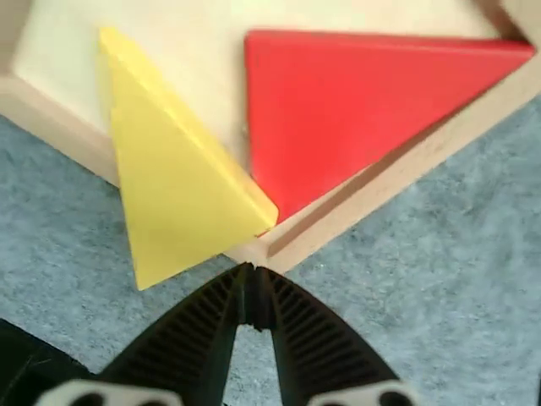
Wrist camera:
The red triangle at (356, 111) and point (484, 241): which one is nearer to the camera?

red triangle at (356, 111)

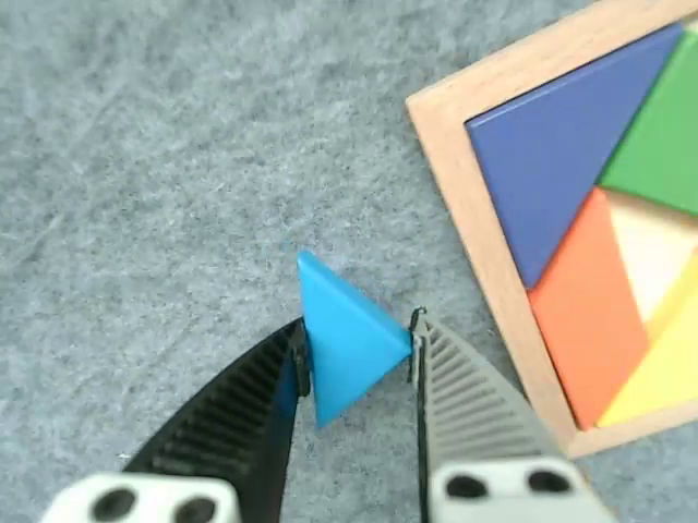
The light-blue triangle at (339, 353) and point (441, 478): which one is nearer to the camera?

point (441, 478)

